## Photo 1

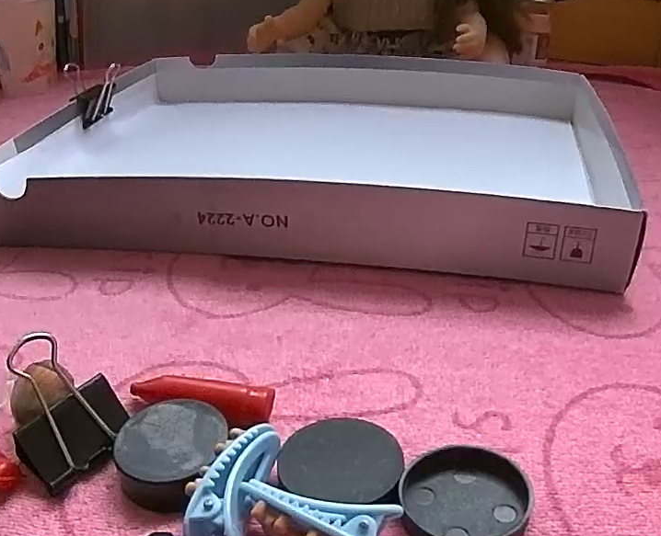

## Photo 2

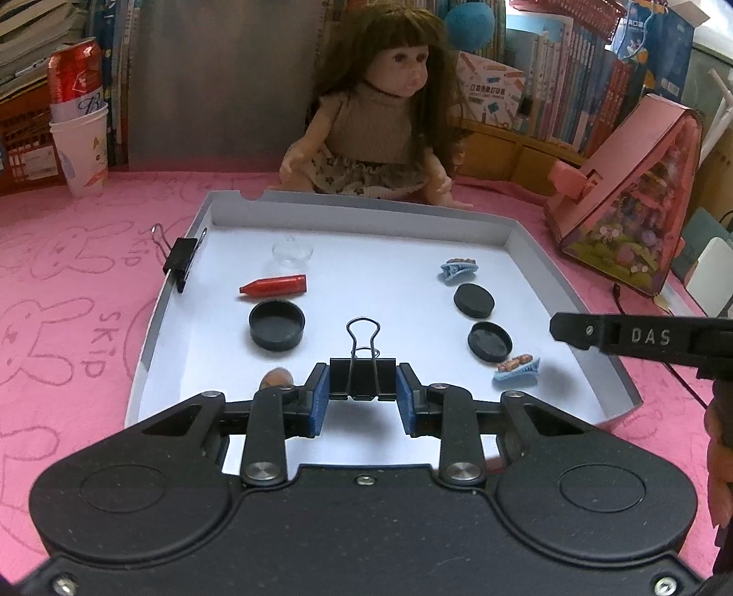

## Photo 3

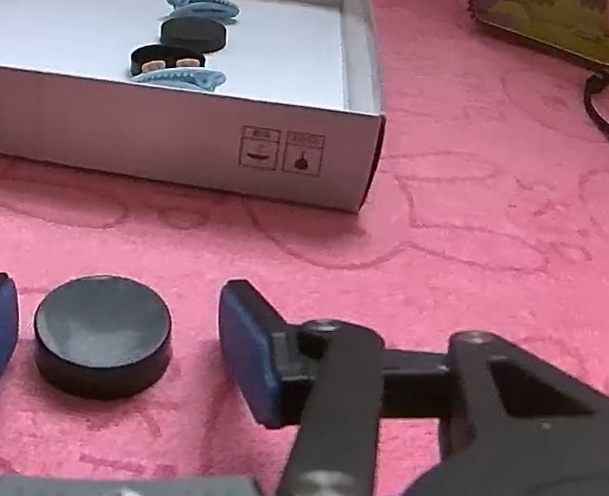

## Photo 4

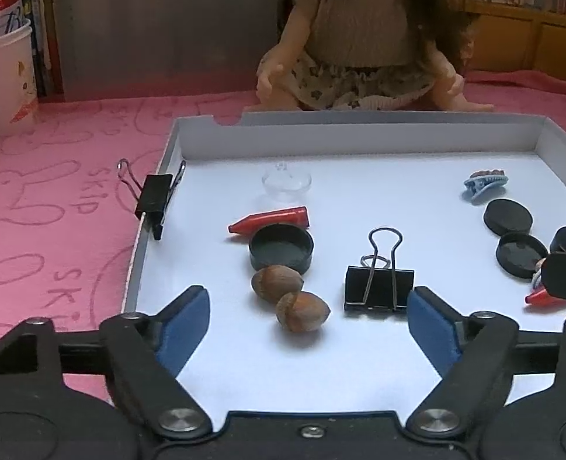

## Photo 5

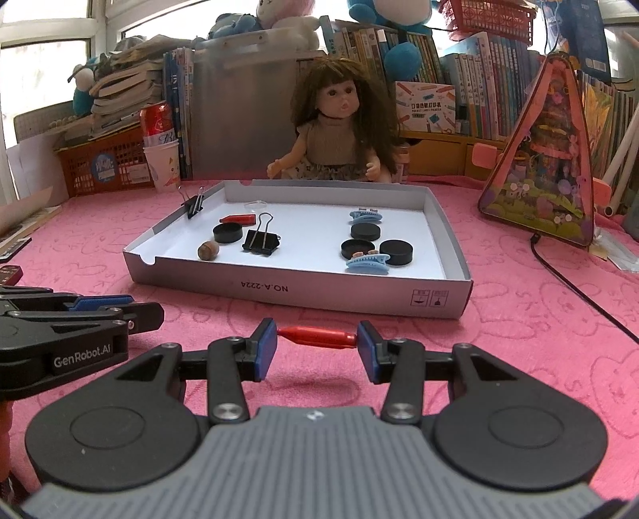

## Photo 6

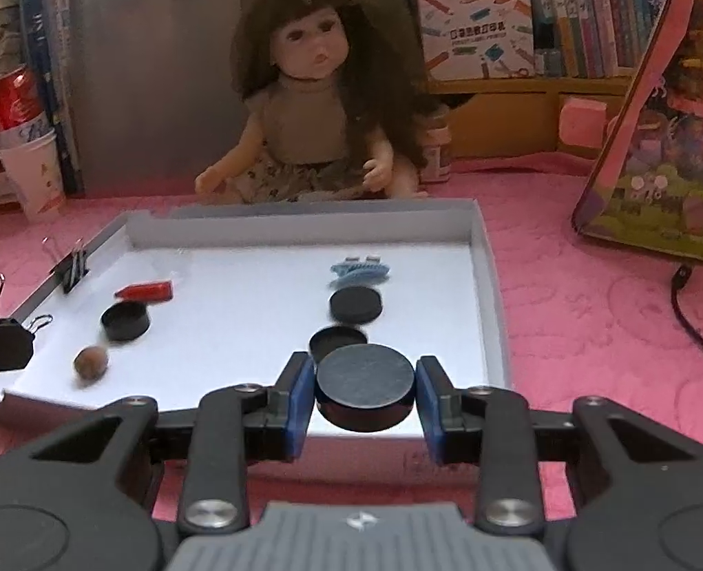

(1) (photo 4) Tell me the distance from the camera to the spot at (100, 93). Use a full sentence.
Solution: The camera is separated from the spot at (100, 93) by 39.9 centimetres.
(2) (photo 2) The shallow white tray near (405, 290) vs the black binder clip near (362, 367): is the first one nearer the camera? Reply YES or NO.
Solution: NO.
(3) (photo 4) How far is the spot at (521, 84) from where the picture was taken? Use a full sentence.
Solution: Seen from the camera, the spot at (521, 84) lies at a depth of 44.4 centimetres.
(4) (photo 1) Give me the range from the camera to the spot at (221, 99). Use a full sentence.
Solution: From the lens, the spot at (221, 99) is about 47.9 centimetres away.
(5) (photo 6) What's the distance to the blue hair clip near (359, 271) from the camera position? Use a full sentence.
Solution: The range from the camera to the blue hair clip near (359, 271) is 34.7 centimetres.
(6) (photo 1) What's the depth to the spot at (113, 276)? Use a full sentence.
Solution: The depth of the spot at (113, 276) is 27.2 centimetres.
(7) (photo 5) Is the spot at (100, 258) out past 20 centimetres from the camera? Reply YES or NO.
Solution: YES.
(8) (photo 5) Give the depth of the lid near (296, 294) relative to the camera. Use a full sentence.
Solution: The lid near (296, 294) has a depth from the camera of 21.8 centimetres.
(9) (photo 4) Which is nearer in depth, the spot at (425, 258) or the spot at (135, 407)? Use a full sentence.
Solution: The spot at (425, 258) and the spot at (135, 407) differ in depth, and the closer of them is the spot at (135, 407).
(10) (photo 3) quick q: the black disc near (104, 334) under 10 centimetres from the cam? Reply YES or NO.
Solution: NO.
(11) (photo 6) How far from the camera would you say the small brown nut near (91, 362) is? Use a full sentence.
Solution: The depth at the small brown nut near (91, 362) is 27.7 centimetres.
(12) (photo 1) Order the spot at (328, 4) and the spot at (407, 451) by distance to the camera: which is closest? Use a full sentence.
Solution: Measured from the camera, the closer of the spot at (328, 4) and the spot at (407, 451) is the spot at (407, 451).
